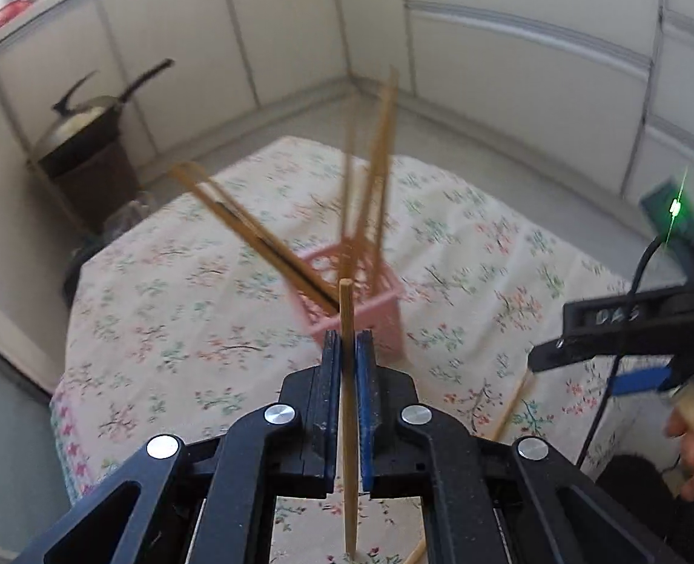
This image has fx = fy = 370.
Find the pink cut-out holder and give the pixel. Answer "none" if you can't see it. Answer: (379,321)
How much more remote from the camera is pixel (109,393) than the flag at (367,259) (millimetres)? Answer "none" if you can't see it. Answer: none
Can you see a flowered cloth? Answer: Yes.
